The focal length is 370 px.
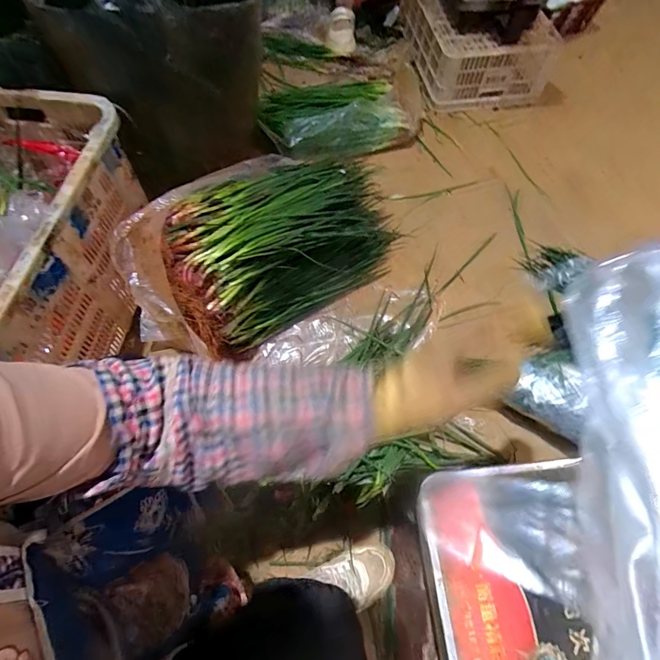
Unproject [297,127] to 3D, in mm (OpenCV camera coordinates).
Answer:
(-91, -571, 1046)

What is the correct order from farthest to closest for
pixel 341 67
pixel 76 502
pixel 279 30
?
1. pixel 279 30
2. pixel 341 67
3. pixel 76 502

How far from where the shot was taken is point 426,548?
0.508 metres

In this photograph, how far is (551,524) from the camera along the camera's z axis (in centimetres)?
34.0

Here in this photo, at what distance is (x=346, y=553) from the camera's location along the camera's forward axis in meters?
0.667

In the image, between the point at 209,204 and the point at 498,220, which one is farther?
the point at 498,220

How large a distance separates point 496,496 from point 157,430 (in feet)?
1.047

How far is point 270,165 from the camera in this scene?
954 mm

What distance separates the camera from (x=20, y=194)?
2.442 ft

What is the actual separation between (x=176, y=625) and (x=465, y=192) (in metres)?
1.183

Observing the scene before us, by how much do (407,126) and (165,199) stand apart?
0.760 m

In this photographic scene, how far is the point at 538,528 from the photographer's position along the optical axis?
0.343 metres

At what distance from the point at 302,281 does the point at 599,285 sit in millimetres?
629

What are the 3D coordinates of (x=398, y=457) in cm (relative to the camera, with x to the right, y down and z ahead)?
(14.2, 26.3, 76.8)

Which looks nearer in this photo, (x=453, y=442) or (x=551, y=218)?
(x=453, y=442)

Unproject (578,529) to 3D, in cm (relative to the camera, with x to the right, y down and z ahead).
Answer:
(22.4, 17.9, 33.4)

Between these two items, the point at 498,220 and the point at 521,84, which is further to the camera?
the point at 521,84

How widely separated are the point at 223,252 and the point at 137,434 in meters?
0.473

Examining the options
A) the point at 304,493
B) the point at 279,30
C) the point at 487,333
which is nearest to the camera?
the point at 304,493

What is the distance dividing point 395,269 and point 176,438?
0.816m

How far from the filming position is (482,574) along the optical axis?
49.2cm

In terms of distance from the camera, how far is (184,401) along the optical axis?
289 millimetres

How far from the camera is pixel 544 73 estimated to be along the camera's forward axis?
116.4cm
